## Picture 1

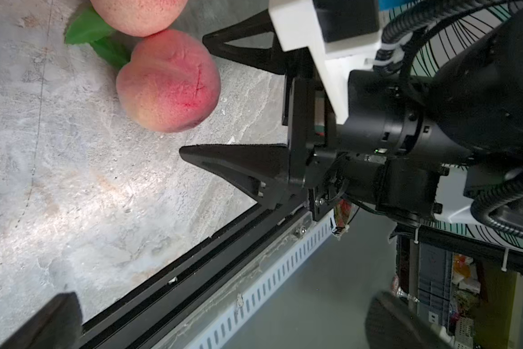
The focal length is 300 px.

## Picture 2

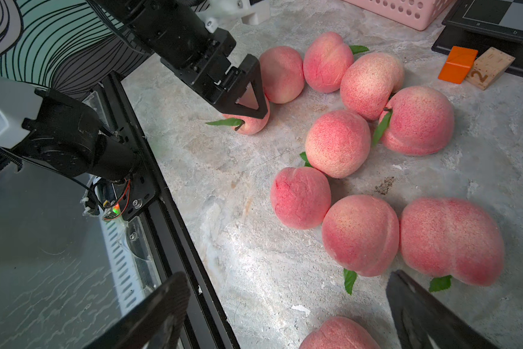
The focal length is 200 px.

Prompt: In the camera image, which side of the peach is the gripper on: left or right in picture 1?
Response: Right

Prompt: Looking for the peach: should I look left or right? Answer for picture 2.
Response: Right

